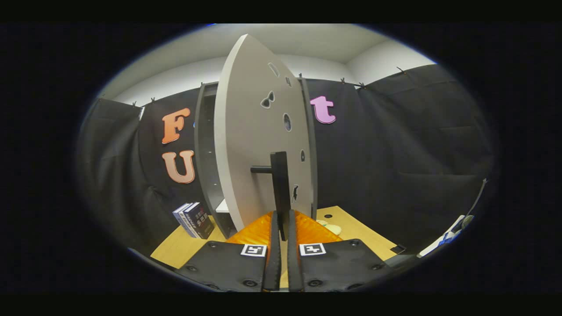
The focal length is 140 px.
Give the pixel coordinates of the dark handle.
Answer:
(279,188)

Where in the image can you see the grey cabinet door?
(259,131)

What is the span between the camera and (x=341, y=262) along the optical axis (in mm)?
47

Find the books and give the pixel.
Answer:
[195, 219]

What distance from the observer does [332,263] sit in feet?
0.154
